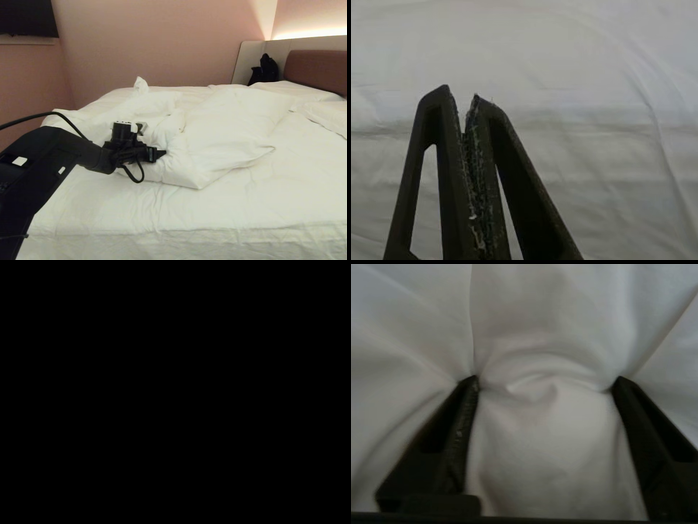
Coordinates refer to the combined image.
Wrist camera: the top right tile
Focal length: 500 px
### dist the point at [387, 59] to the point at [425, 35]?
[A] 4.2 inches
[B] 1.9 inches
[B]

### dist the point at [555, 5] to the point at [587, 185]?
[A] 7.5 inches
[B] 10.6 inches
[A]

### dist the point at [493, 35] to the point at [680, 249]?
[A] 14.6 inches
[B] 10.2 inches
[B]

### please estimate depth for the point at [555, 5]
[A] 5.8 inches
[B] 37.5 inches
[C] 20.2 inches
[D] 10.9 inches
[C]

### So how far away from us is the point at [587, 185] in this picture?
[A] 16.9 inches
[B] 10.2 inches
[A]

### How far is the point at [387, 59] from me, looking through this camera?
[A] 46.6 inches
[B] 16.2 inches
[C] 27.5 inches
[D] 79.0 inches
[B]

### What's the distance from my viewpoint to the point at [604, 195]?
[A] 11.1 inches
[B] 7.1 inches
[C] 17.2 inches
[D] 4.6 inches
[C]

